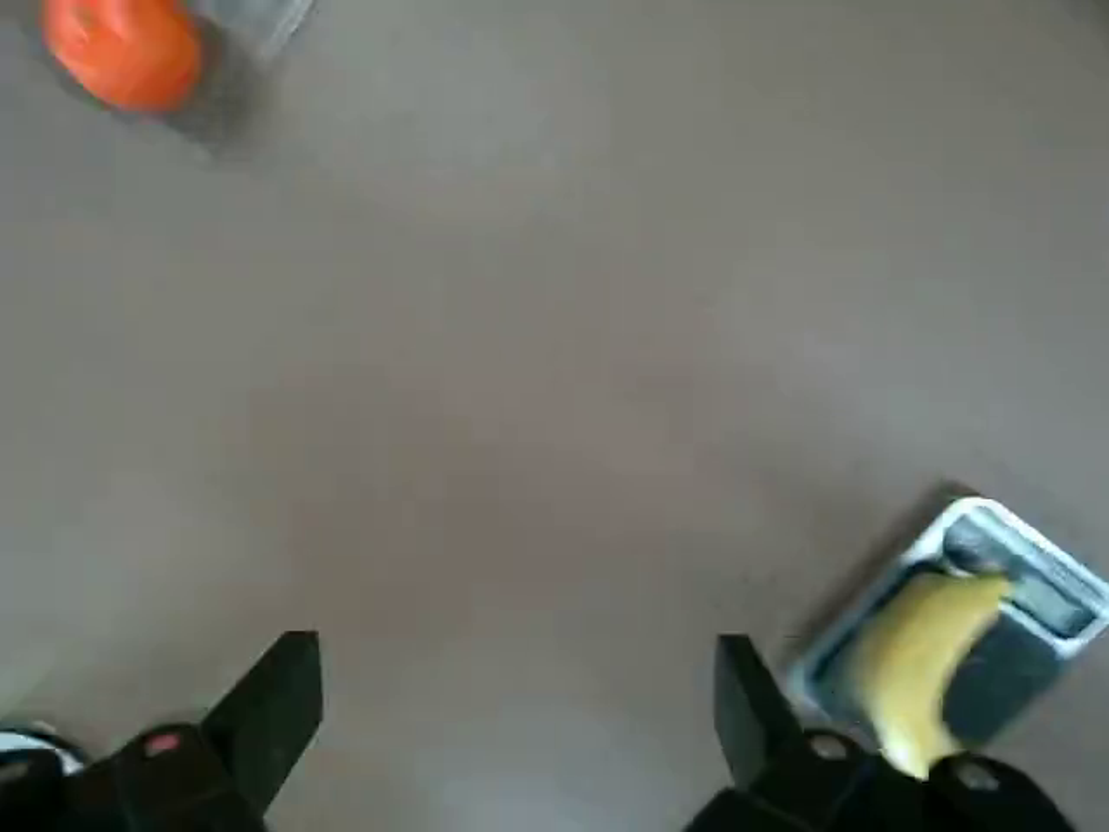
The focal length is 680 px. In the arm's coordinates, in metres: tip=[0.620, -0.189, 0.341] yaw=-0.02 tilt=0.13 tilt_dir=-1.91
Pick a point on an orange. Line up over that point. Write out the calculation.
Orange: pixel (120, 49)
Where the gripper would land: (574, 376)
Gap right in the image ≈ -0.250 m
Gap up in the image ≈ 0.201 m
Image right, in the arm's axes = (cos(yaw), sin(yaw)) = (cos(-0.02), sin(-0.02)) = (1.000, -0.020)
Image up, in the arm's axes = (-sin(yaw), cos(yaw)) = (0.020, 1.000)
Move = gap right × image right + gap up × image up = -0.250 × (1.000, -0.020) + 0.201 × (0.020, 1.000) = (-0.246, 0.206) m
Goal = tip + move = (0.620, -0.189) + (-0.246, 0.206) = (0.374, 0.017) m
Distance to move = √((-0.246)² + 0.206²) = 0.321 m
Lined up to begin with (within 0.02 m)? 0.321 ≥ 0.02, so no
